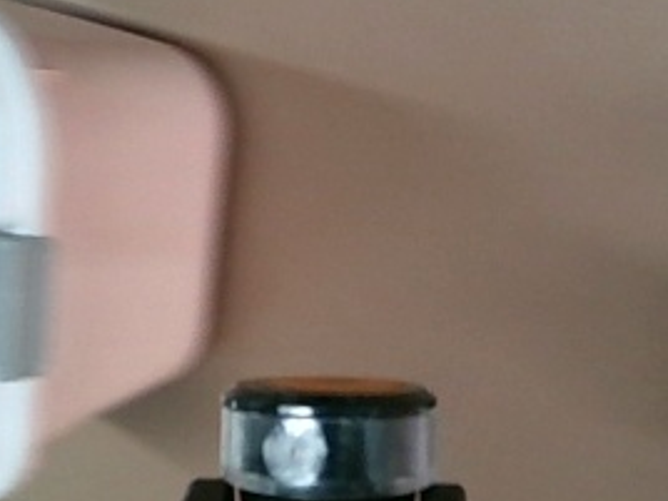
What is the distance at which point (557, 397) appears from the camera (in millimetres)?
432

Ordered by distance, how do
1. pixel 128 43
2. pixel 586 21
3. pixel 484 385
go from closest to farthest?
pixel 586 21, pixel 484 385, pixel 128 43

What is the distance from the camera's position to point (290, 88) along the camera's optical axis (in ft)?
1.63

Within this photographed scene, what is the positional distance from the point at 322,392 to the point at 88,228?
1.037 ft

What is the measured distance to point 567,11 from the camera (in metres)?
0.39

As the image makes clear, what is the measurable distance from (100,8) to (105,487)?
313mm

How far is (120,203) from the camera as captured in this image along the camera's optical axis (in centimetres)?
46.1

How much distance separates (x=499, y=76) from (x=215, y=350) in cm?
24.6

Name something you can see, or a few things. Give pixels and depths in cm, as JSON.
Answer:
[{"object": "orange switch", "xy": [322, 499], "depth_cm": 14.3}]

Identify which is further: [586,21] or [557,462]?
[557,462]

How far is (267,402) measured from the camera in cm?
14.8

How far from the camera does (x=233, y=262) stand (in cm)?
54.8

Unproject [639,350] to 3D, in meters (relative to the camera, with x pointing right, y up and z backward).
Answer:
(0.129, -0.042, -0.402)

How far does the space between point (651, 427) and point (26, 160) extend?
28.4 cm

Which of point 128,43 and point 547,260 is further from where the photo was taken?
point 128,43

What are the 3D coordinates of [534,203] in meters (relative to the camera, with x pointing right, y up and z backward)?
(0.089, 0.021, -0.421)

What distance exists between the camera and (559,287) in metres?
0.42

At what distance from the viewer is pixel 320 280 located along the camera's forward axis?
0.51m
